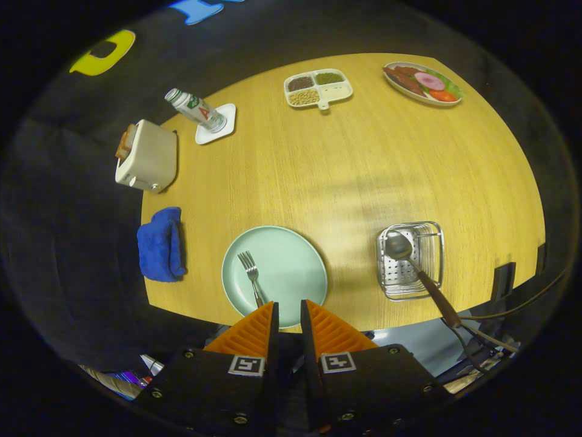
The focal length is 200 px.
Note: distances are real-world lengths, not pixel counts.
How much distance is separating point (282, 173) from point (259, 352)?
1.135ft

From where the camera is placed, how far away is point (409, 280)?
0.878 feet

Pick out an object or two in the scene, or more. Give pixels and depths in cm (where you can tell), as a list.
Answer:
- plate (290, 267): 33.2 cm
- fork (251, 276): 34.8 cm
- holder (411, 261)

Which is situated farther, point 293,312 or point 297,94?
point 297,94

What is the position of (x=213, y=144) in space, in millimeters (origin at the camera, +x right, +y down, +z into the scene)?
(-197, -222, 453)

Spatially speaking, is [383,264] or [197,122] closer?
[383,264]

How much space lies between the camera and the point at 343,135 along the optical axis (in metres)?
0.347

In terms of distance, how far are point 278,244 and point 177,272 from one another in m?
0.258

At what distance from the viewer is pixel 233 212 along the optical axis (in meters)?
0.394

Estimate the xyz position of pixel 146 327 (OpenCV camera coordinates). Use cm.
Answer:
(-63.2, 53.6, 56.0)

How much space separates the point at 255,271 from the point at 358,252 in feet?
0.614

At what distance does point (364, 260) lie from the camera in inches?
11.82

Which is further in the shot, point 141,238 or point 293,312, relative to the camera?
point 141,238

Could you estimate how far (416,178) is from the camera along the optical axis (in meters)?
0.293

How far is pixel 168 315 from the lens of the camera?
697 millimetres

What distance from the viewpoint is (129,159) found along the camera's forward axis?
331mm

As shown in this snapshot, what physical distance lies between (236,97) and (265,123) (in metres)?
0.193

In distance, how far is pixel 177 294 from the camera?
417 millimetres
